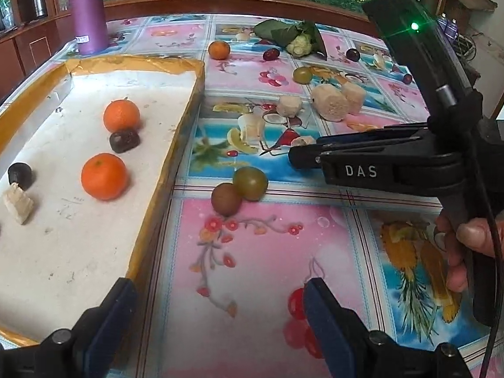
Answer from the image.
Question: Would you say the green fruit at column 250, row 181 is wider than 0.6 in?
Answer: yes

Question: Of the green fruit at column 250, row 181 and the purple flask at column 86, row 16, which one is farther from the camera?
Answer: purple flask

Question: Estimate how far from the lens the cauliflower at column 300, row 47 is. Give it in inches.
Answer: 14.2

